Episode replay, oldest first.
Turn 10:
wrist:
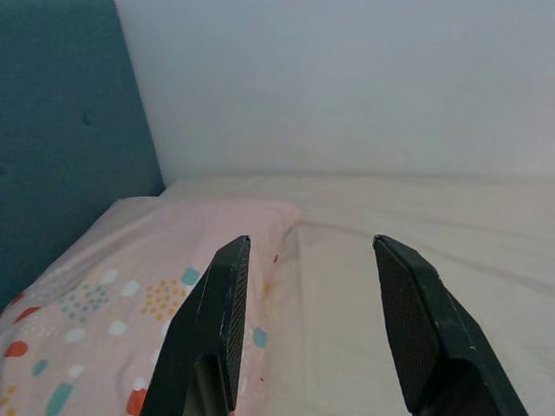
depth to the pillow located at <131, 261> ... 19 inches
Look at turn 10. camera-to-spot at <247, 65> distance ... 32 inches
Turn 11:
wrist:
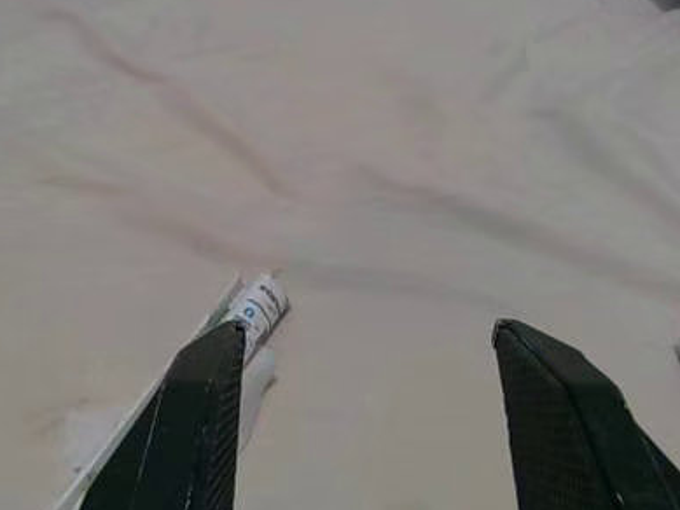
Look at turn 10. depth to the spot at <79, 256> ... 20 inches
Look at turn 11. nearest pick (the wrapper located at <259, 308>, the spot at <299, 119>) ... The wrapper located at <259, 308>
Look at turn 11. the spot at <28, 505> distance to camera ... 10 inches
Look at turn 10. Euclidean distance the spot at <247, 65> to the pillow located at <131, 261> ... 21 inches
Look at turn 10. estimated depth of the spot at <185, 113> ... 35 inches
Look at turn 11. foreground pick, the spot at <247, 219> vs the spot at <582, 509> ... The spot at <582, 509>
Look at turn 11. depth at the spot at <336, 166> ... 15 inches
